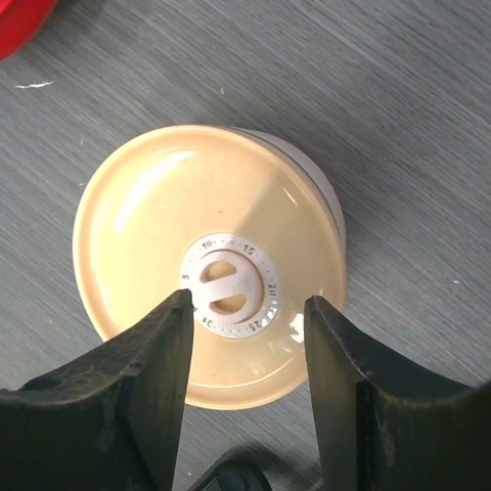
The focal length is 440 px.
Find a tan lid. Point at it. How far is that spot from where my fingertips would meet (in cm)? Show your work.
Where the fingertips would meet: at (246, 304), depth: about 14.9 cm
Tan lid: at (208, 217), depth: about 17.0 cm
Forward = object depth - fingertip depth = 17.0 - 14.9 = 2.1 cm
Right of the fingertips: about -1.5 cm
Down from the fingertips: about -3.1 cm
Distance = sqrt(forward^2 + right^2 + down^2) = sqrt(2.1^2 + (-1.5)^2 + (-3.1)^2) = 4.0 cm
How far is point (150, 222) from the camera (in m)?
0.177
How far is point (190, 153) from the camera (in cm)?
16.4
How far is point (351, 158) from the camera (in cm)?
22.2
